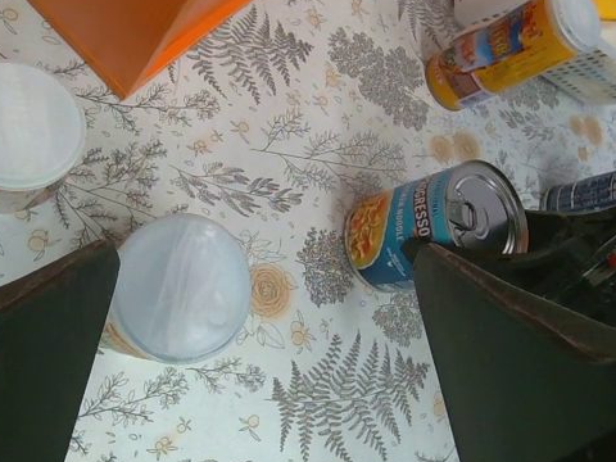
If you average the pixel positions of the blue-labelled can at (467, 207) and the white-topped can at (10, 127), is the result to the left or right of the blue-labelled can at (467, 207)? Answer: Left
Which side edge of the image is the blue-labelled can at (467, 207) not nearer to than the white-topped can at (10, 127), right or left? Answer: Left
